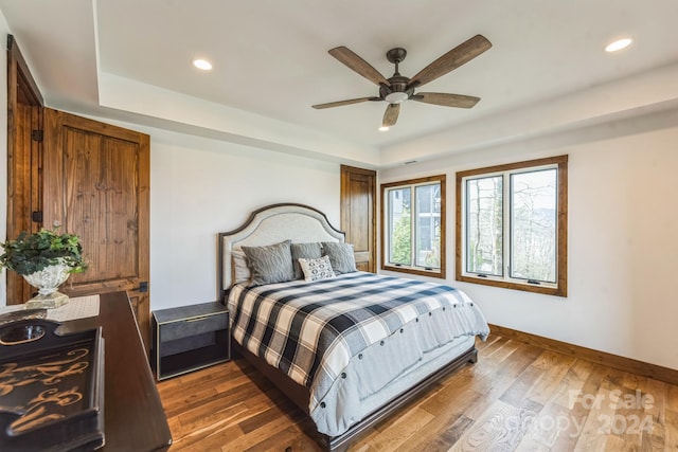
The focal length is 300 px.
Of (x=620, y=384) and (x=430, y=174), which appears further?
(x=430, y=174)

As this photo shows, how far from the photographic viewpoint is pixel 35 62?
192 centimetres

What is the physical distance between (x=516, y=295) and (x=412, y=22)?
319cm

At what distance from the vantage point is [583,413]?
220cm

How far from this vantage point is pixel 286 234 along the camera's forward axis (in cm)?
392

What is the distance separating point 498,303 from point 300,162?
3209mm

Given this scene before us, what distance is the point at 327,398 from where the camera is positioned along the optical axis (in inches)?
70.4

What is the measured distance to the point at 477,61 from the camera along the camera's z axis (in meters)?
2.32

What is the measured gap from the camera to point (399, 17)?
1.84 meters

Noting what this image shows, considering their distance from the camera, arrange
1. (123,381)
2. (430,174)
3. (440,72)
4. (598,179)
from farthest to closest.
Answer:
(430,174) → (598,179) → (440,72) → (123,381)

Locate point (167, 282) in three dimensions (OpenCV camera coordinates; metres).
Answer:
(-1.77, 0.58, 3.09)

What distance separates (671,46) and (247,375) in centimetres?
421

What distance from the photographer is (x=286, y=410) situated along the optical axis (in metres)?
2.26

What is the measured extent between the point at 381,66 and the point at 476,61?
0.73 metres

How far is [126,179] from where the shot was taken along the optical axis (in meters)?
2.63

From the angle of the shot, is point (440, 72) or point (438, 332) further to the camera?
point (438, 332)

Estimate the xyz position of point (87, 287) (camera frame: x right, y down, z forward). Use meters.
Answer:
(-2.01, 0.49, 2.38)

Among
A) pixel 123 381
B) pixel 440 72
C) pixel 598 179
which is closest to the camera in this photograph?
pixel 123 381

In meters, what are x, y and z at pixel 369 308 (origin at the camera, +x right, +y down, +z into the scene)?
(0.23, 0.64, 2.32)

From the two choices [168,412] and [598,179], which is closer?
[168,412]

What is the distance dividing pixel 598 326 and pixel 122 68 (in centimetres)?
495

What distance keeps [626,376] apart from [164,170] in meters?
4.88

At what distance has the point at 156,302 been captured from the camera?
3.02m
